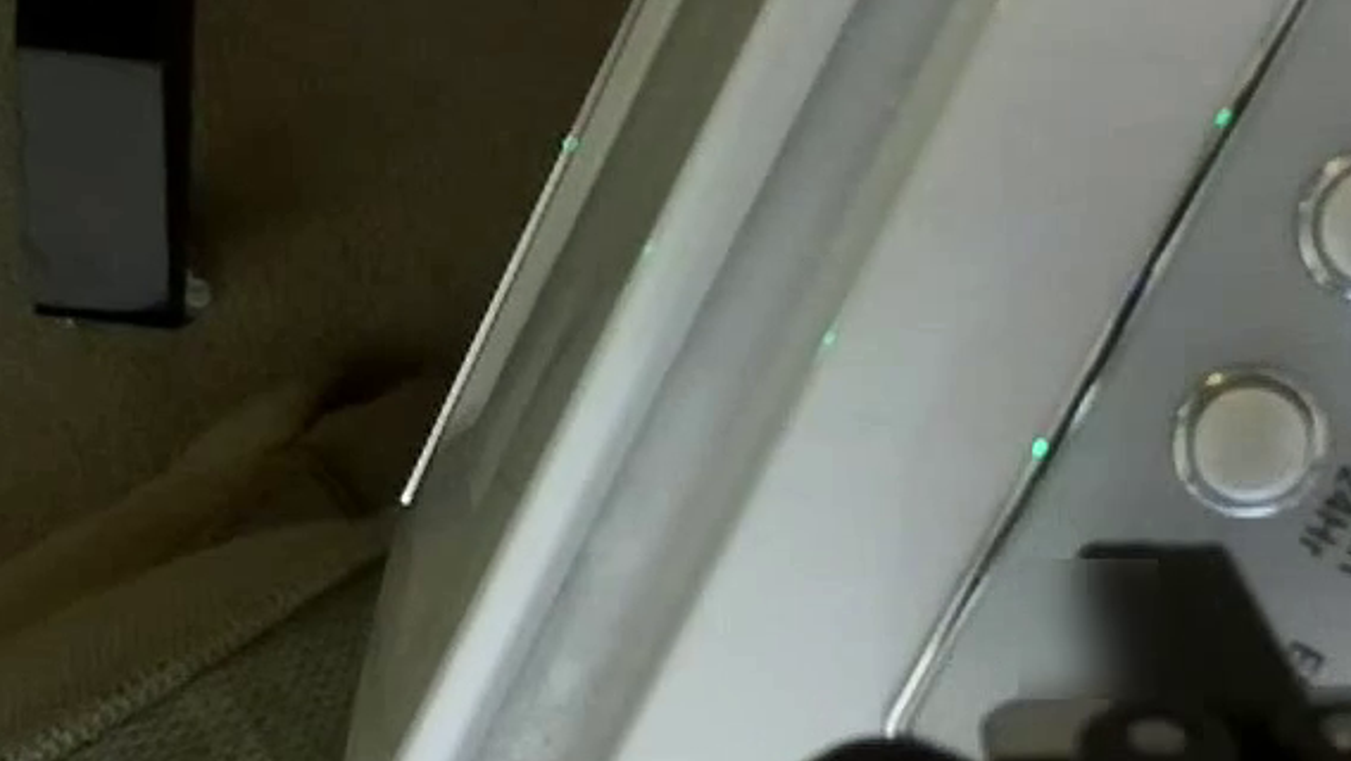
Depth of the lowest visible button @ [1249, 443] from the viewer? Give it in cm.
~18.2cm.
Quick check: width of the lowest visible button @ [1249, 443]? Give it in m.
~0.015m.
